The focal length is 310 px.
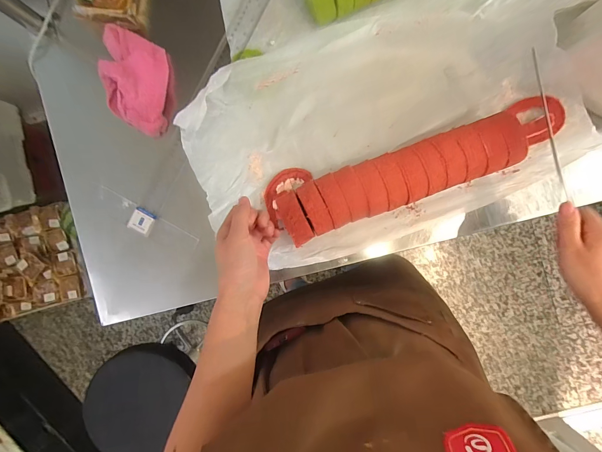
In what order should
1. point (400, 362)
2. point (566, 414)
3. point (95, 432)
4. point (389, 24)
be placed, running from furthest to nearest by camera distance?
point (566, 414) > point (95, 432) > point (389, 24) > point (400, 362)

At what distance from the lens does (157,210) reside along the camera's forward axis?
0.527 meters

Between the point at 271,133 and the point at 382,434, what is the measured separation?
16.74 inches

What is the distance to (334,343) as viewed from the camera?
37.2cm

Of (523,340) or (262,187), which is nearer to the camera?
(262,187)

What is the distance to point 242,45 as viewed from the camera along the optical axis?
0.510m

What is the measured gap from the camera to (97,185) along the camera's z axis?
1.738ft

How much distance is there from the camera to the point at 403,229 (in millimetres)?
497

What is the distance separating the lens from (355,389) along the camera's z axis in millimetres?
261

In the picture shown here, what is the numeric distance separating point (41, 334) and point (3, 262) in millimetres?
377

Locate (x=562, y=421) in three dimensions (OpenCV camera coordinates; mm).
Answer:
(1023, 764, 1223)

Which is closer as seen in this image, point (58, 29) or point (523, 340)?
point (58, 29)

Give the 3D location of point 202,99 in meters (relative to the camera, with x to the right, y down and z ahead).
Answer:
(-0.133, -0.171, 0.421)

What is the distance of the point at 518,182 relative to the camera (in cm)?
47.8

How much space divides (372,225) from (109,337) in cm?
143.0

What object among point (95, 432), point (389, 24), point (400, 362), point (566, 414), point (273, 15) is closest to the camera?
point (400, 362)

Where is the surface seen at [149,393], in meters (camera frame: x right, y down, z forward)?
(-0.428, 0.474, 0.884)

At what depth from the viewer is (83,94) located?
556mm

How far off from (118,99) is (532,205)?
2.201ft

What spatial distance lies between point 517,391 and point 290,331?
1.352m

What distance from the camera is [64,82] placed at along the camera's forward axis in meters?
0.544

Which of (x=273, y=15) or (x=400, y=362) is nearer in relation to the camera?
(x=400, y=362)

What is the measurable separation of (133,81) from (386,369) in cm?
54.5
